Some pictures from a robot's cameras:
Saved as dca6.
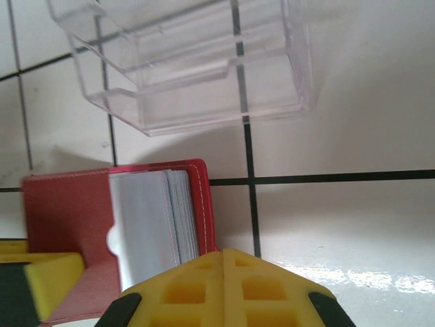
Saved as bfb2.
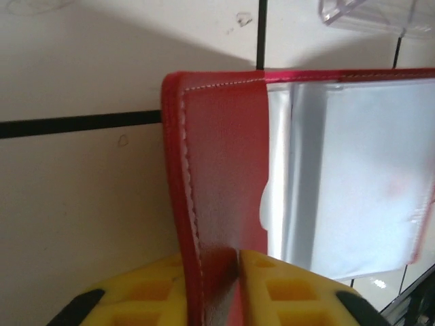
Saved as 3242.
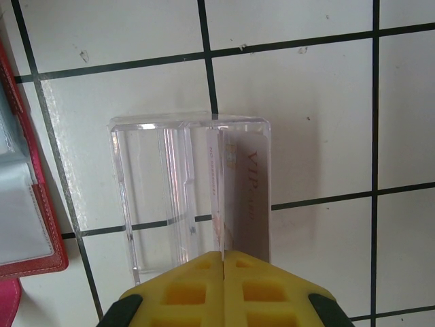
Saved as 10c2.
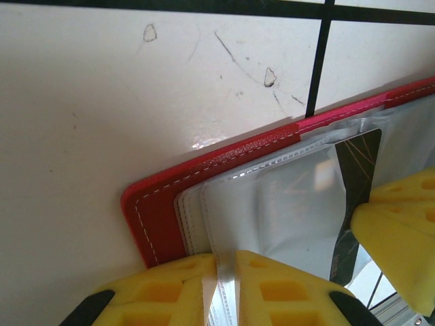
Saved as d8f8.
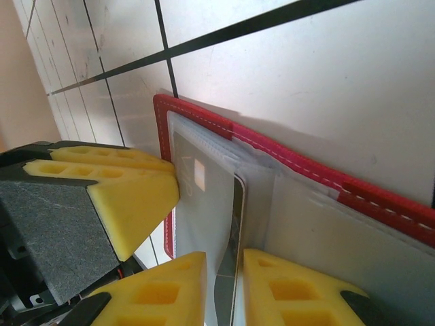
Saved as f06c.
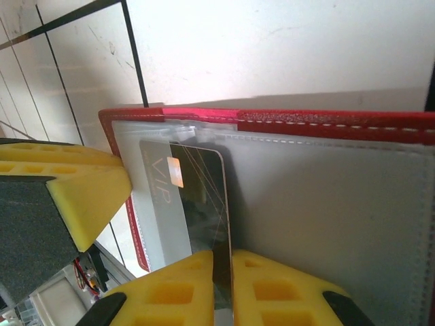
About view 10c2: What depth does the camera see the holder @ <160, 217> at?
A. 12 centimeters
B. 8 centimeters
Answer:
B
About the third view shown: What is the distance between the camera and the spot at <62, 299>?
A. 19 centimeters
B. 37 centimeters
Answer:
A
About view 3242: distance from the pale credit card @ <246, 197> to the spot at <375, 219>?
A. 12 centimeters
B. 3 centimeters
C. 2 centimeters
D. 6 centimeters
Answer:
A
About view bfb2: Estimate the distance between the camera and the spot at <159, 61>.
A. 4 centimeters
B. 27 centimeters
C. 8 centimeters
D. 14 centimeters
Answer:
C
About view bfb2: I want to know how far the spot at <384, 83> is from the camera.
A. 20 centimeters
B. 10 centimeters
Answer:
B
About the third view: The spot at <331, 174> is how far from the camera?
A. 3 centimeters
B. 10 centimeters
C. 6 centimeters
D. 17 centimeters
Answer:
D
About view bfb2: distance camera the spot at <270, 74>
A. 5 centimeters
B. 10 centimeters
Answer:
B
